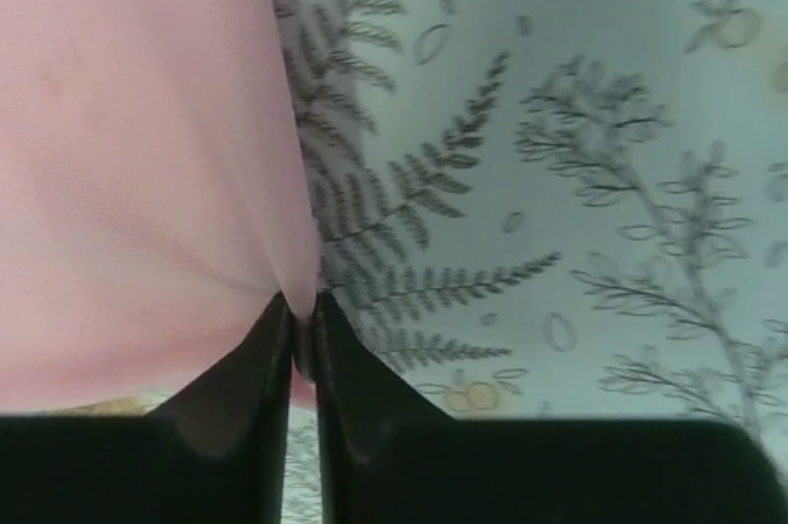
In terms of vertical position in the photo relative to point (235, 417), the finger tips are further up.
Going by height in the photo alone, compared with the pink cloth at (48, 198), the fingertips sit lower.
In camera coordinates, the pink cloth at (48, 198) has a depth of 6 inches.
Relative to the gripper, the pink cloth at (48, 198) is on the left.
